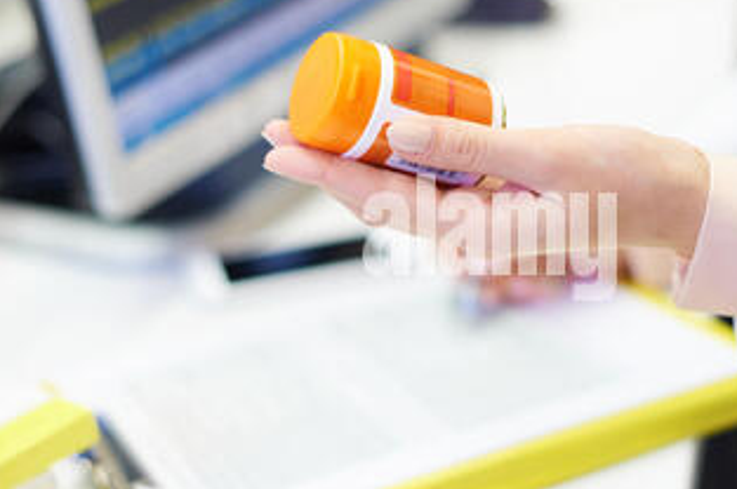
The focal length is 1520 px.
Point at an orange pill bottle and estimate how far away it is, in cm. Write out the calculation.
Pixel: (380, 99)
Opposite edges: (293, 85), (502, 123)
Size in pixels = sqrt((502 - 293)**2 + (123 - 85)**2) = 212 px
Physical size ~ 8.0 cm
Depth = focal length * physical size / size in pixels = 1520 * 8.0 / 212 = 57.4 cm
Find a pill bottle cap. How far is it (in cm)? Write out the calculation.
Pixel: (335, 92)
Opposite edges: (319, 146), (352, 36)
Size in pixels = sqrt((352 - 319)**2 + (146 - 36)**2) = 115 px
Physical size ~ 4.3 cm
Depth = focal length * physical size / size in pixels = 1520 * 4.3 / 115 = 56.8 cm
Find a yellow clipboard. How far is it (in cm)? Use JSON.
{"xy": [450, 487], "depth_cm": 65.7}
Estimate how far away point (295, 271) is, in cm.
84.5
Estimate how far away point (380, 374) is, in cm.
72.8
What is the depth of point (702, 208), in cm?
59.6
